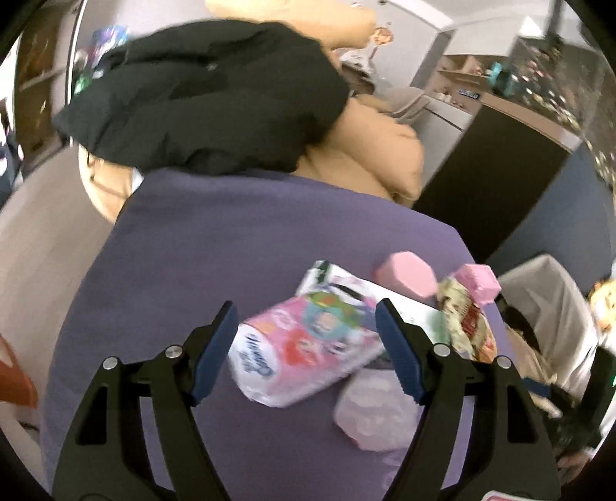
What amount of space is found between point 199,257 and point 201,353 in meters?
0.141

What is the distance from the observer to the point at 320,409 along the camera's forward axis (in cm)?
14.1

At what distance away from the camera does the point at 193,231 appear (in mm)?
213

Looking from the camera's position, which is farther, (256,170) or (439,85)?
(439,85)

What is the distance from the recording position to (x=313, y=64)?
43.6 cm

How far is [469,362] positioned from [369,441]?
4.75 inches

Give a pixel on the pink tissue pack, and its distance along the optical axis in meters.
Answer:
(304,351), 0.144 meters

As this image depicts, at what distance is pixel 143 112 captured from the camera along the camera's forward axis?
22.5 cm

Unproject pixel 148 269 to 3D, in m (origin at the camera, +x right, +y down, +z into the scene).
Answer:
(-0.133, 0.020, 0.169)

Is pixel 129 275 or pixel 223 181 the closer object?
pixel 129 275

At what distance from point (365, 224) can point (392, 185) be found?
0.681ft

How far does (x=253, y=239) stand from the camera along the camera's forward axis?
0.233 m

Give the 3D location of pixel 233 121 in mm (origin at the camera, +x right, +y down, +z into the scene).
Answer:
(-93, -162, 267)

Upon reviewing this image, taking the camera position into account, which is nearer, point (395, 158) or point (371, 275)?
point (371, 275)

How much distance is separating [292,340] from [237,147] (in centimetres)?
23.6

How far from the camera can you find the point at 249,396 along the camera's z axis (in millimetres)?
127

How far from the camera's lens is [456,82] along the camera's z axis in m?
2.074

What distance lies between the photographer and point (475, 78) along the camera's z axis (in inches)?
59.95
